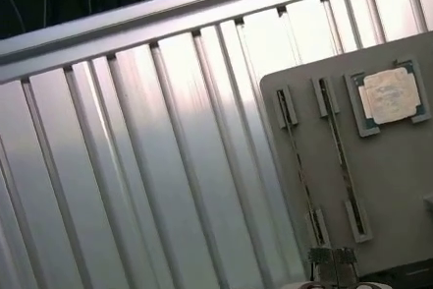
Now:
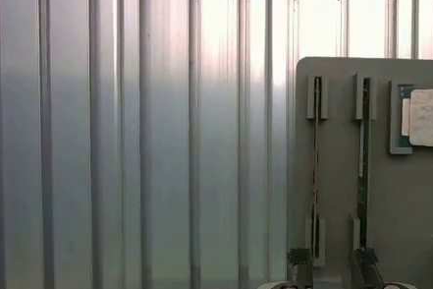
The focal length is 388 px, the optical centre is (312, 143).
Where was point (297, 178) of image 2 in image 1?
[288, 181]
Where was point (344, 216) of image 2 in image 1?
[337, 202]
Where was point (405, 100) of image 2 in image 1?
[360, 88]
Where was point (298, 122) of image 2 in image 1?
[275, 132]
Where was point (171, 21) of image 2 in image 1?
[141, 77]
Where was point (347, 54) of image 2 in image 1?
[300, 62]
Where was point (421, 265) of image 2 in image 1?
[417, 226]
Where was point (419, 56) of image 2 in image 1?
[364, 45]
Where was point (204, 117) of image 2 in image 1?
[193, 151]
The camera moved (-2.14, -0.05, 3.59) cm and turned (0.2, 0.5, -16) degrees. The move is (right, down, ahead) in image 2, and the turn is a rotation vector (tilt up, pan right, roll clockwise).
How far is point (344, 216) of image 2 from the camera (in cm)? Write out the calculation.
Same point in image 1: (337, 202)
Lens distortion: small
With the camera's turn undone = (337, 202) rotated by (-0.2, -0.5, 16) degrees = (316, 207)
Shift in x = 316 - 344 = -28 px
Pixels from centre = 316 - 312 = 4 px
Depth = (focal length × move right - pixels from centre × move ahead) / shift = (388 × (-2.14) - 4 × 3.59) / (-28) = (-830.32 - 14.36) / (-28) = -844.68 / (-28) = 30.2 cm
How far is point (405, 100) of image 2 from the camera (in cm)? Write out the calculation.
Same point in image 1: (360, 88)
Lens distortion: small
With the camera's turn undone = (360, 88) rotated by (-0.2, -0.5, 16) degrees = (370, 104)
Shift in x = 370 - 405 = -35 px
Pixels from centre = 370 - 312 = 58 px
Depth = (focal length × move right - pixels from centre × move ahead) / shift = (388 × (-2.14) - 58 × 3.59) / (-35) = (-830.32 - 208.22) / (-35) = -1038.54 / (-35) = 29.7 cm
